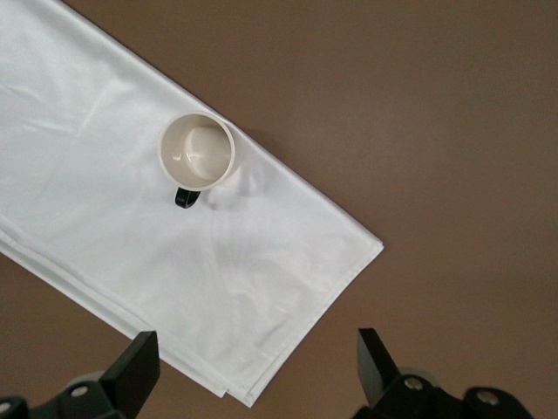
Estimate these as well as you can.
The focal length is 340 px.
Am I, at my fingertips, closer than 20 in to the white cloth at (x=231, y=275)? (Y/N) Y.
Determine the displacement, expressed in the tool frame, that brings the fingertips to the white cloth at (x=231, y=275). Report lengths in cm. Left 6.0 cm, down 7.6 cm, forward 33.4 cm.
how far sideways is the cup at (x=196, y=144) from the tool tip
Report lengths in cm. Left 10.6 cm.
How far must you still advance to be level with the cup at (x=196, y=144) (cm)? Roughly 33.2 cm.
